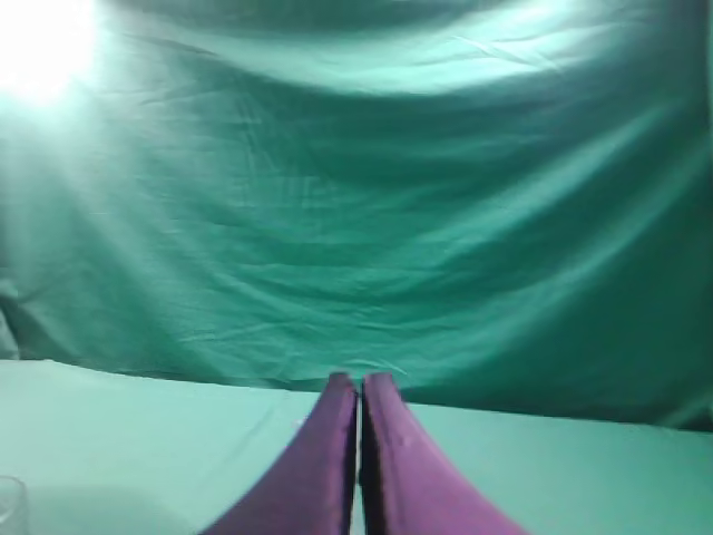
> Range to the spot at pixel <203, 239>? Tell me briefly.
In camera coordinates, the spot at pixel <203, 239> has a depth of 804 millimeters.
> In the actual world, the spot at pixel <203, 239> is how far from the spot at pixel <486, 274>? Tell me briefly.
distance from the spot at pixel <203, 239> to the spot at pixel <486, 274> is roughly 408 millimeters
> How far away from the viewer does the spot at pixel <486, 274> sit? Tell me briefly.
The spot at pixel <486, 274> lies at roughly 698 millimeters from the camera.
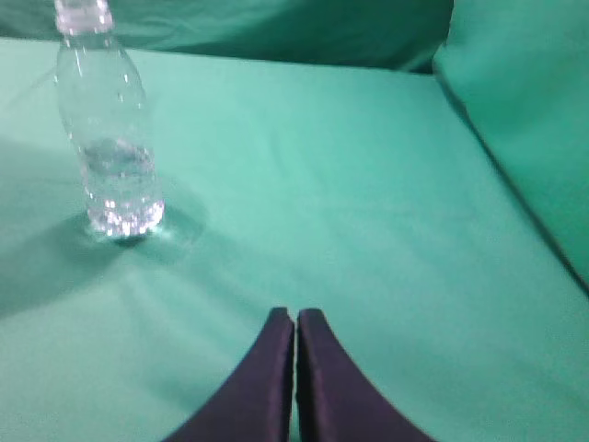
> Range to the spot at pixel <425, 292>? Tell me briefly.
In camera coordinates, the spot at pixel <425, 292> has a depth of 343 millimeters.
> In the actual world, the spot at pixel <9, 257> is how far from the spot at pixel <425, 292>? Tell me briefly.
distance from the spot at pixel <9, 257> to the spot at pixel <425, 292> is roughly 322 millimeters
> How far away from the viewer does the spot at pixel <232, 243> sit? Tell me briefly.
The spot at pixel <232, 243> lies at roughly 377 millimeters from the camera.
